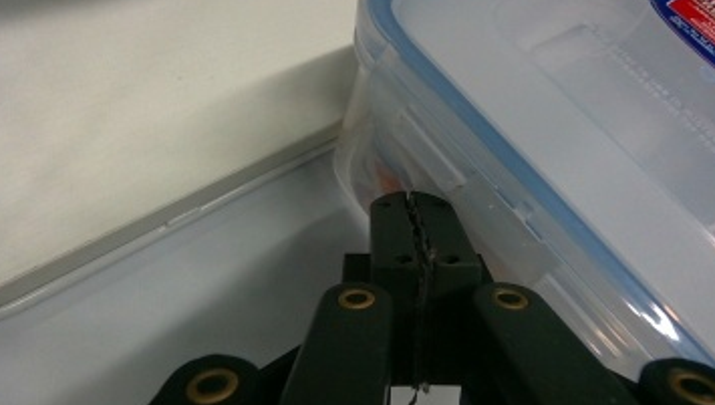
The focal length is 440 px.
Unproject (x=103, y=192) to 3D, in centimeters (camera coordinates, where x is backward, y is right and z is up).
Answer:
(-11.4, -6.6, 0.3)

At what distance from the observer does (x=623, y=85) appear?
9.9 centimetres

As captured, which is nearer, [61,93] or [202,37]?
[61,93]

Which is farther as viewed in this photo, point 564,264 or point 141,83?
point 141,83

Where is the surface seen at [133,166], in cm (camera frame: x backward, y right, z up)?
(-12.0, -6.1, 1.0)

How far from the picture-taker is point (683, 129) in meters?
0.096

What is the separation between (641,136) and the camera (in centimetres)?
9.3

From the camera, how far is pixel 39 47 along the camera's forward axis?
5.13 inches

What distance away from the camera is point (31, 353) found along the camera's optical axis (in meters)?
0.105

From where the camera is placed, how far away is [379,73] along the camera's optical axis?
0.095 meters

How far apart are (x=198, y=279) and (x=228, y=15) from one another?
0.303 feet

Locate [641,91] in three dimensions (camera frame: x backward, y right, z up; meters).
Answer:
(-0.099, 0.065, 0.025)

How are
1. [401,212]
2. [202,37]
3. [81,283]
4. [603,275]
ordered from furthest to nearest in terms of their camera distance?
[202,37] > [81,283] > [401,212] > [603,275]

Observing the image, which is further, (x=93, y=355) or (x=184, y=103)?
(x=184, y=103)

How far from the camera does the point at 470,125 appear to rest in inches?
3.31

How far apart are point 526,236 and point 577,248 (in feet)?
0.039

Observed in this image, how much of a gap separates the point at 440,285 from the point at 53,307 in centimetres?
9.8

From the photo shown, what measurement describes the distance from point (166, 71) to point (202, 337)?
81 millimetres

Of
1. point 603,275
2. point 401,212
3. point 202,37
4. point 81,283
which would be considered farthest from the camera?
point 202,37

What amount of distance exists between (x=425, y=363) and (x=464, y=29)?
0.235 ft

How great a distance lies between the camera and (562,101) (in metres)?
0.093

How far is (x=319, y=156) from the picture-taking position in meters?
0.151

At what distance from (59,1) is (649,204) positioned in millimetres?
173
